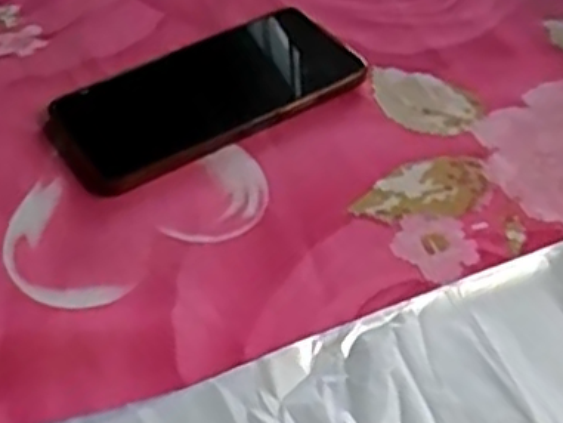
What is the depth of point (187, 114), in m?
0.453
